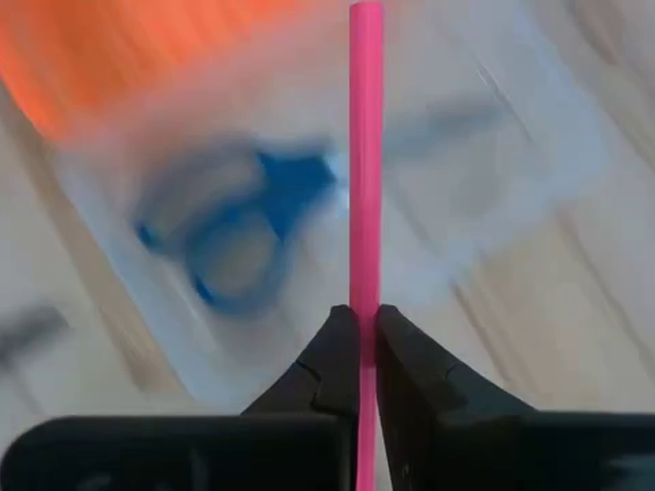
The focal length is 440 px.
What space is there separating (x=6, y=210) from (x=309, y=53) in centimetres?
17.4

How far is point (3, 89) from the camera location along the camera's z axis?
22.6cm

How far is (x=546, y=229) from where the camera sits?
235 millimetres

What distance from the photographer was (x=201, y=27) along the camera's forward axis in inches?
9.24

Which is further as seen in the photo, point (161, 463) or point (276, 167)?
point (276, 167)

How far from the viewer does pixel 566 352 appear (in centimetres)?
22.6

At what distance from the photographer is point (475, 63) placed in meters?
0.240

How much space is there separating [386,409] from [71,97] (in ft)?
0.751

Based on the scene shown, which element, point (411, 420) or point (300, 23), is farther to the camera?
point (300, 23)

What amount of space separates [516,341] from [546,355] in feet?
0.055

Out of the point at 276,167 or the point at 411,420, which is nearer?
the point at 411,420

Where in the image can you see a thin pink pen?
(366, 162)

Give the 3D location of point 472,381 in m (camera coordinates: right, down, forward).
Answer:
(0.022, 0.021, 0.069)

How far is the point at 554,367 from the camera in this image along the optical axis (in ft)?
0.737

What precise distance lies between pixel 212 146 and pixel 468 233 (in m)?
0.139

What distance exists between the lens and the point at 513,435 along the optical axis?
0.040 metres

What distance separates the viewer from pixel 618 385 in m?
0.226

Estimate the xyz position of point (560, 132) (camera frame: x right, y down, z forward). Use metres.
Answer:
(0.126, -0.061, 0.242)
